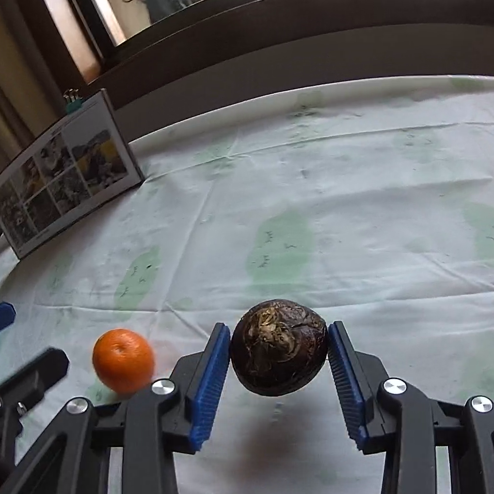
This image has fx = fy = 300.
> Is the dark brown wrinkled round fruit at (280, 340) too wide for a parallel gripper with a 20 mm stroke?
Yes
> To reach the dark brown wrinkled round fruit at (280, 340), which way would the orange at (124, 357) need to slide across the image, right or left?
Right
